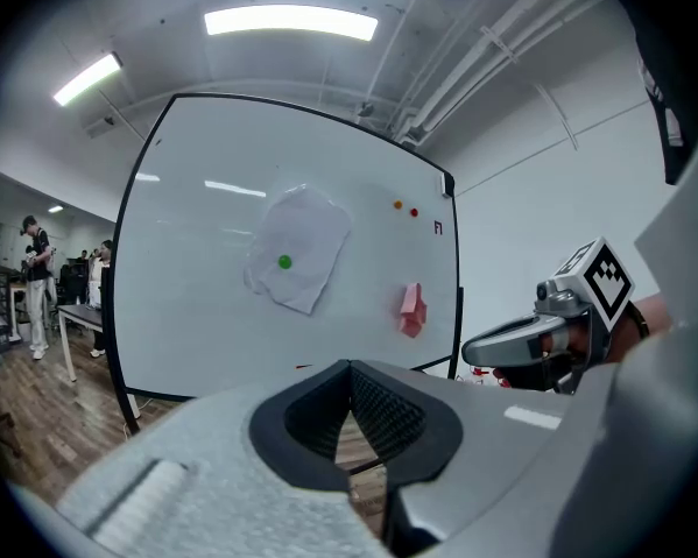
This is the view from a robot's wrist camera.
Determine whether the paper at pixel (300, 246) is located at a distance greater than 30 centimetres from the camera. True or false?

true

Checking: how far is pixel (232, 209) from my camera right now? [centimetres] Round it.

37 centimetres

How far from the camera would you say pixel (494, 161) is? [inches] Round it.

47 inches

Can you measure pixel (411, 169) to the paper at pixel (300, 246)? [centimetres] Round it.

57 centimetres

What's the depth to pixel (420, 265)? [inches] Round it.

25 inches

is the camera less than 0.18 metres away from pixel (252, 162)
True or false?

false

